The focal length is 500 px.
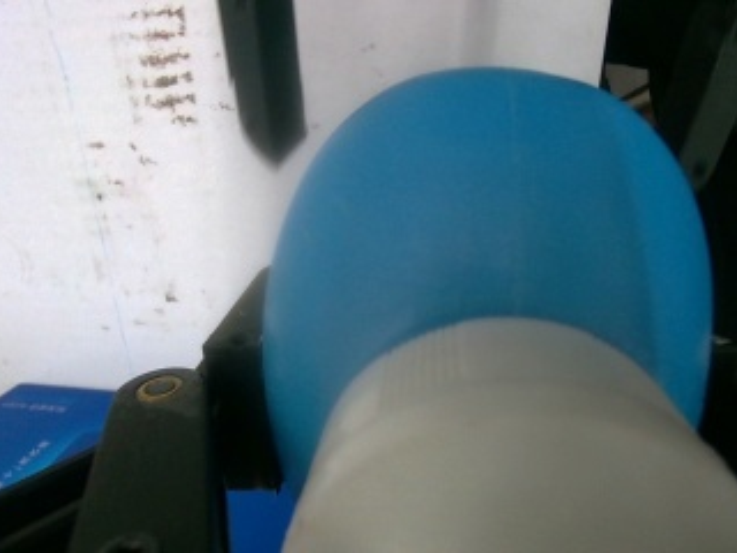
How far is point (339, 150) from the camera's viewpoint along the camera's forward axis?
94mm

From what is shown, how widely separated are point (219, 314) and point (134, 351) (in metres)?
0.074

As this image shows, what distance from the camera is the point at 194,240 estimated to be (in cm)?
32.4

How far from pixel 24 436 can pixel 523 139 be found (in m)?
0.369

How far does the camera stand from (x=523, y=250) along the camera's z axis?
0.079 meters

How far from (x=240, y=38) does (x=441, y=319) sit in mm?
87

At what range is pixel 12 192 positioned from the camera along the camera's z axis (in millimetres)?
330

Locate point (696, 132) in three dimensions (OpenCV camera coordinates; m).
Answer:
(0.077, -0.034, 0.112)

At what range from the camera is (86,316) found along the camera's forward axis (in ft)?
1.170

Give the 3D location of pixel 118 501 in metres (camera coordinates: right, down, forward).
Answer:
(-0.033, 0.029, 0.067)

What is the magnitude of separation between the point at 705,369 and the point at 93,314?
367 mm

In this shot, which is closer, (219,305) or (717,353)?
(717,353)

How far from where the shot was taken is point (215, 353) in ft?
0.317

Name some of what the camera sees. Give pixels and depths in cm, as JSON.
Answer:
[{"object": "white cap", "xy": [521, 459], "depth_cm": 5.2}]

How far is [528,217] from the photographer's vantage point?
80 mm

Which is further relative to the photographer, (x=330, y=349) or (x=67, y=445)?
(x=67, y=445)

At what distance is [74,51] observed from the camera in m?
0.292
